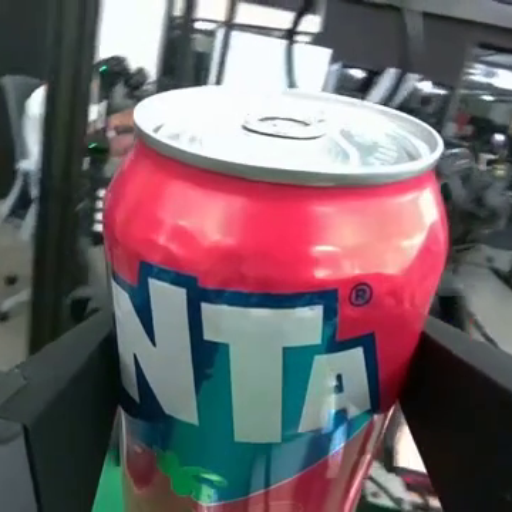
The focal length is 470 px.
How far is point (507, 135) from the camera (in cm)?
399.6
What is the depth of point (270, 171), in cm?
6.3
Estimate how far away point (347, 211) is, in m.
0.07
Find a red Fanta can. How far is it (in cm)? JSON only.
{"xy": [276, 221], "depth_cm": 6.4}
